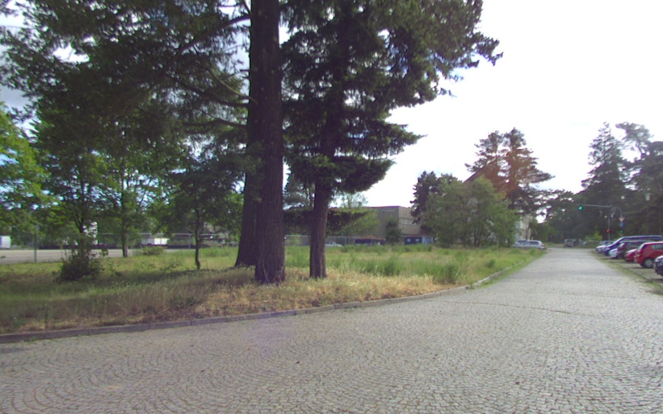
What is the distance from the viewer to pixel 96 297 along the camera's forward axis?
475 inches

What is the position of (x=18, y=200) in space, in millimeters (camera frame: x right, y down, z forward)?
(-16582, -348, 27641)

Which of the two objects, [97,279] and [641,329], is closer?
[641,329]

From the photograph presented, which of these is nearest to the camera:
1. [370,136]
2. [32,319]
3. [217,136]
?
[32,319]

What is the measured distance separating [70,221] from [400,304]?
26.4 m

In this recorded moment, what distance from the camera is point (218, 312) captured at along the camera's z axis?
426 inches

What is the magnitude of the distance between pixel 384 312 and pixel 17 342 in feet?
23.5

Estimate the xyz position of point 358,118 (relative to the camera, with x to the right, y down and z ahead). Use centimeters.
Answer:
(77, -246, 1520)

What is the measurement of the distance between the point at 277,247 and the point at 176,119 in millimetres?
5650

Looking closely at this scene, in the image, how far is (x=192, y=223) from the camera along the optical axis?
19677 millimetres

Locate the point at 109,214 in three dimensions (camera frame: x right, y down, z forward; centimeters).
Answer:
(-1375, 44, 3230)

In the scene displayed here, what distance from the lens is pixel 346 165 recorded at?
13765 millimetres

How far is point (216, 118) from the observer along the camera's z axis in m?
16.5

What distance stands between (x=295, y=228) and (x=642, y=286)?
41.2 feet

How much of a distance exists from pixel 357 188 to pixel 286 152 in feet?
7.36

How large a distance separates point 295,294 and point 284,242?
64.0 inches

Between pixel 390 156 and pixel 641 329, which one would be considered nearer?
pixel 641 329

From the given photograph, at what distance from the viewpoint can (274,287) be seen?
42.0ft

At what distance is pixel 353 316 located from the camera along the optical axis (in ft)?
36.3

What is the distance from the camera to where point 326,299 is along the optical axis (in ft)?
41.0

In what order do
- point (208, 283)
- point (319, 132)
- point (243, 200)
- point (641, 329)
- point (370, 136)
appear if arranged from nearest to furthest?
point (641, 329)
point (208, 283)
point (370, 136)
point (319, 132)
point (243, 200)

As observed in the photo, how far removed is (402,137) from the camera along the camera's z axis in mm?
14552

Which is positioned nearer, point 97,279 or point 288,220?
point 288,220
